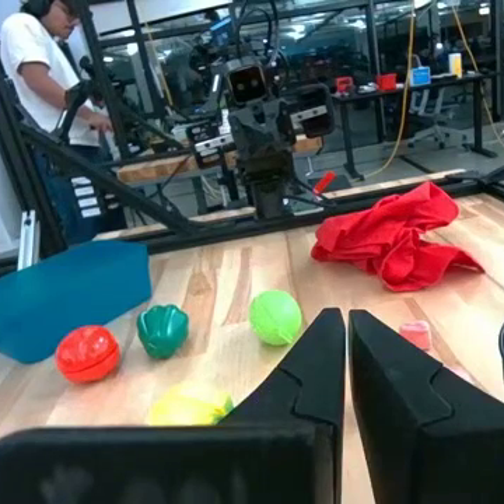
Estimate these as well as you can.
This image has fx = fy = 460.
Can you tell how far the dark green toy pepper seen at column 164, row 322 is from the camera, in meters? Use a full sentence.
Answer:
The depth of the dark green toy pepper seen at column 164, row 322 is 0.447 meters.
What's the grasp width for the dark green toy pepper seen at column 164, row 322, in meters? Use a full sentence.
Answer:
Width-wise, the dark green toy pepper seen at column 164, row 322 comes in at 0.046 meters.
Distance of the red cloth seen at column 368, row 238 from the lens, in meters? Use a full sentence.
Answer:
The z-distance from the camera to the red cloth seen at column 368, row 238 is 0.531 meters.
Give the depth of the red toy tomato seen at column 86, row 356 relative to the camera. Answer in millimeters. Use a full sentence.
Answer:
The camera sees the red toy tomato seen at column 86, row 356 at a depth of 418 millimeters.
